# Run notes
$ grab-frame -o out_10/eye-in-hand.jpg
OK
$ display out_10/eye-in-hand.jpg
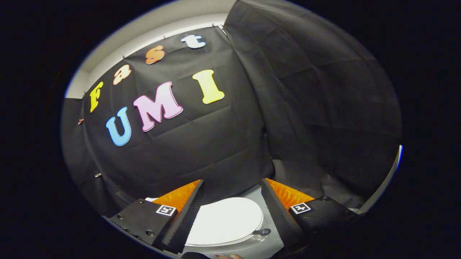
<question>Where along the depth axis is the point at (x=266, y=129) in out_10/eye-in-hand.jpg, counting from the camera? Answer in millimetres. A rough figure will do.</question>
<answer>The point at (x=266, y=129) in out_10/eye-in-hand.jpg sits 986 millimetres from the camera.</answer>
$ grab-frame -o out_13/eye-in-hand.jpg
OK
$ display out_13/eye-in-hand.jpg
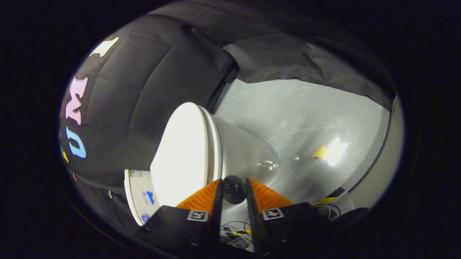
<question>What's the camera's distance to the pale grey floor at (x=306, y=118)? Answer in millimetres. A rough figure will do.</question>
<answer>The camera depth at the pale grey floor at (x=306, y=118) is 430 millimetres.</answer>
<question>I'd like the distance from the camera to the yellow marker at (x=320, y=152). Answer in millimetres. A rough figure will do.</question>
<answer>The estimated depth of the yellow marker at (x=320, y=152) from the camera is 356 millimetres.</answer>
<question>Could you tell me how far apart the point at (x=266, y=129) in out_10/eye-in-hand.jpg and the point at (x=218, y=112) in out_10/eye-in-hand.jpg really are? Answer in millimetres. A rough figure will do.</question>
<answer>Measured in 3D, the distance from the point at (x=266, y=129) in out_10/eye-in-hand.jpg to the point at (x=218, y=112) in out_10/eye-in-hand.jpg is 439 millimetres.</answer>
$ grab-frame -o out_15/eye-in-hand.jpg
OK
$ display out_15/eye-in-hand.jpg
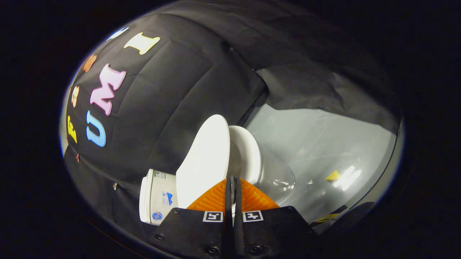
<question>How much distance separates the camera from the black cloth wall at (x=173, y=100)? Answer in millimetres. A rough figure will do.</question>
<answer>The distance from the camera to the black cloth wall at (x=173, y=100) comes out to 619 millimetres.</answer>
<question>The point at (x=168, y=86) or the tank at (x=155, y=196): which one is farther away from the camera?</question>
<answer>Measured from the camera, the farther of the point at (x=168, y=86) and the tank at (x=155, y=196) is the point at (x=168, y=86).</answer>
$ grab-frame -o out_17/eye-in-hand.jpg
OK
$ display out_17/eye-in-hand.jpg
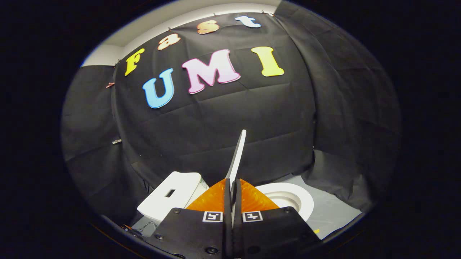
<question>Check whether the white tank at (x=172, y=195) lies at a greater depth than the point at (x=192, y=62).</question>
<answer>No</answer>
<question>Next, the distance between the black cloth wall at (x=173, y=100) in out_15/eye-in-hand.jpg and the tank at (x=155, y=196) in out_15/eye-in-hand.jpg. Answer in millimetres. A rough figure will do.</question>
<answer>The black cloth wall at (x=173, y=100) in out_15/eye-in-hand.jpg and the tank at (x=155, y=196) in out_15/eye-in-hand.jpg sit about 600 millimetres from each other.</answer>
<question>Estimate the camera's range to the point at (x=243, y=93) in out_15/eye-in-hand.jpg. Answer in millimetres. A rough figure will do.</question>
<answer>The point at (x=243, y=93) in out_15/eye-in-hand.jpg appears at a camera distance of 807 millimetres.</answer>
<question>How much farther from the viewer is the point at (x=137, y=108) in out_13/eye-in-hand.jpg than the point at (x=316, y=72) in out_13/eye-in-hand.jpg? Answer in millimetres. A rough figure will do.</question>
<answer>The depth gap between the point at (x=316, y=72) in out_13/eye-in-hand.jpg and the farther point at (x=137, y=108) in out_13/eye-in-hand.jpg is 114 millimetres.</answer>
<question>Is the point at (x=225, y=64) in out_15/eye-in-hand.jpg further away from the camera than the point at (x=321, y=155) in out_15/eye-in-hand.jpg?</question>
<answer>Yes</answer>
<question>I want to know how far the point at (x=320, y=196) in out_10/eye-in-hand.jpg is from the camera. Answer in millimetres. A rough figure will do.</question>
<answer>Relative to the camera, the point at (x=320, y=196) in out_10/eye-in-hand.jpg sits at a depth of 582 millimetres.</answer>
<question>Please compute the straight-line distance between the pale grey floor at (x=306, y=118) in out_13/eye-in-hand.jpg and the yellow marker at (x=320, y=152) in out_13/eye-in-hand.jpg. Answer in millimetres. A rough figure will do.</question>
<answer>The 3D distance between the pale grey floor at (x=306, y=118) in out_13/eye-in-hand.jpg and the yellow marker at (x=320, y=152) in out_13/eye-in-hand.jpg comes to 173 millimetres.</answer>
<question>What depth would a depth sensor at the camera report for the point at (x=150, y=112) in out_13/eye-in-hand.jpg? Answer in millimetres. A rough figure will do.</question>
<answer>The estimated depth of the point at (x=150, y=112) in out_13/eye-in-hand.jpg from the camera is 559 millimetres.</answer>
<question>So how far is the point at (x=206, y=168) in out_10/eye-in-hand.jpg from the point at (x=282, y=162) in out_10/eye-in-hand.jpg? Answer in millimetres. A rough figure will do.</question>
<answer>The distance from the point at (x=206, y=168) in out_10/eye-in-hand.jpg to the point at (x=282, y=162) in out_10/eye-in-hand.jpg is 652 millimetres.</answer>
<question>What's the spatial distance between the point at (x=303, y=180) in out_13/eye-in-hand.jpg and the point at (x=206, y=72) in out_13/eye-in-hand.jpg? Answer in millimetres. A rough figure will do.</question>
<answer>Taking depth into account, the point at (x=303, y=180) in out_13/eye-in-hand.jpg and the point at (x=206, y=72) in out_13/eye-in-hand.jpg are 852 millimetres apart.</answer>
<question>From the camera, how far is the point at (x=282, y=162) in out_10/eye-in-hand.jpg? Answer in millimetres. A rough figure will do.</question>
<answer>The camera depth at the point at (x=282, y=162) in out_10/eye-in-hand.jpg is 972 millimetres.</answer>
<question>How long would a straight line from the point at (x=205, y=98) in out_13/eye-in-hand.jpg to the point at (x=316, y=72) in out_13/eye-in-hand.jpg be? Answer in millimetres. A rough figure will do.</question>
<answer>A string stretched from the point at (x=205, y=98) in out_13/eye-in-hand.jpg to the point at (x=316, y=72) in out_13/eye-in-hand.jpg would measure 708 millimetres.</answer>
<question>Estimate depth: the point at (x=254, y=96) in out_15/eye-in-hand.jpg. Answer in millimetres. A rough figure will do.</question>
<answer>The camera sees the point at (x=254, y=96) in out_15/eye-in-hand.jpg at a depth of 864 millimetres.</answer>
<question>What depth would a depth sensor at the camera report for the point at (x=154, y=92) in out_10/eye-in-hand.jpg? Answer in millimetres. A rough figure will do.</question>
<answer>The distance from the camera to the point at (x=154, y=92) in out_10/eye-in-hand.jpg is 724 millimetres.</answer>
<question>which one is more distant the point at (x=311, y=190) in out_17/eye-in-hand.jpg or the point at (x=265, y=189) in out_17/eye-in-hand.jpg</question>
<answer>Looking at the point at (x=311, y=190) in out_17/eye-in-hand.jpg and the point at (x=265, y=189) in out_17/eye-in-hand.jpg, the one further back is the point at (x=311, y=190) in out_17/eye-in-hand.jpg.</answer>
